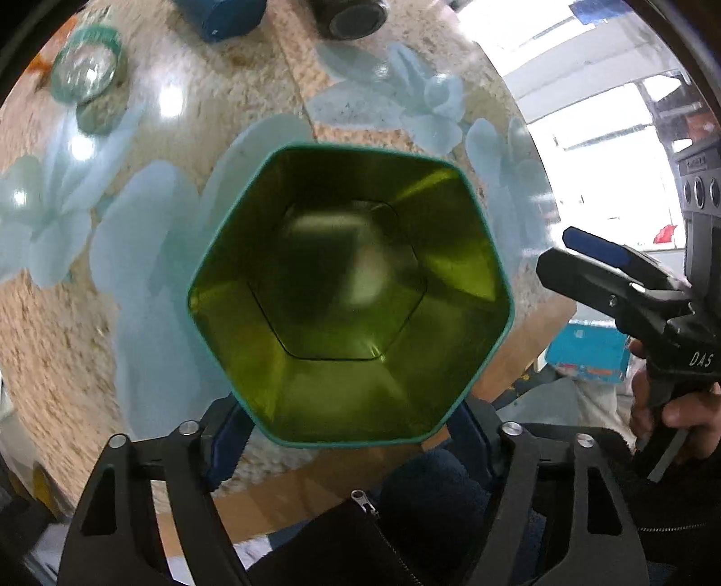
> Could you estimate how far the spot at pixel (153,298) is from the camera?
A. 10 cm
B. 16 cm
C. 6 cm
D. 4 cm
B.
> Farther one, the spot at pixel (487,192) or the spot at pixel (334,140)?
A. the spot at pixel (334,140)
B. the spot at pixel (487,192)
B.
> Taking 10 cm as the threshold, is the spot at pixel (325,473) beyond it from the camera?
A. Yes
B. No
A.
